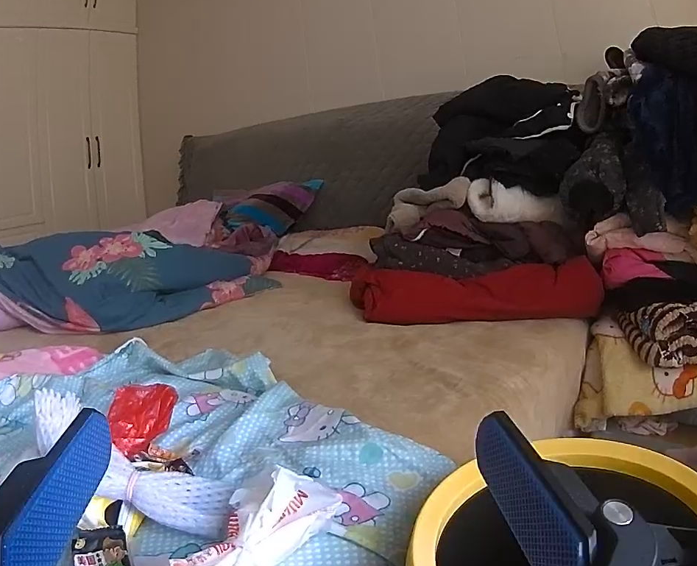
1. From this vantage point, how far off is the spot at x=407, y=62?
around 1.74 meters
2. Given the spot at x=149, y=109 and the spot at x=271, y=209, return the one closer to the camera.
the spot at x=271, y=209
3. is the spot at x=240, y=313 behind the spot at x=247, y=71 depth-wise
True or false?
false
